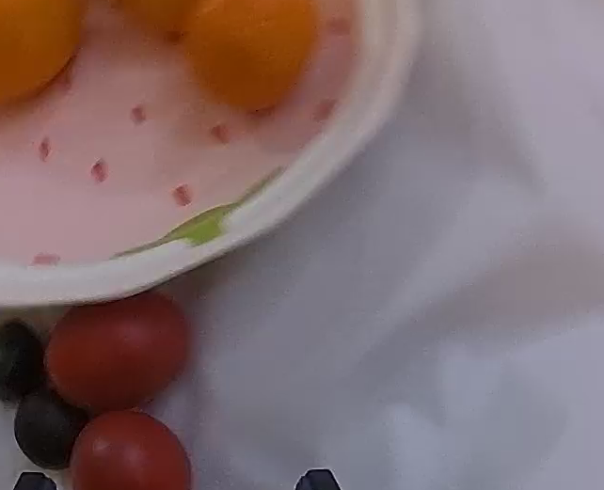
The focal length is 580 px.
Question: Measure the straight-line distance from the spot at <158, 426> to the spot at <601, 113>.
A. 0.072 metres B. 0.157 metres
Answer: B.

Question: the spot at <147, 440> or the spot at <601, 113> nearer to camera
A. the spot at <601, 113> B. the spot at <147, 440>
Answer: B.

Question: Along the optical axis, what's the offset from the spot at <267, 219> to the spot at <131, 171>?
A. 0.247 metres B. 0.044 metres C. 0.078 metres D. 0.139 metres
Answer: B.

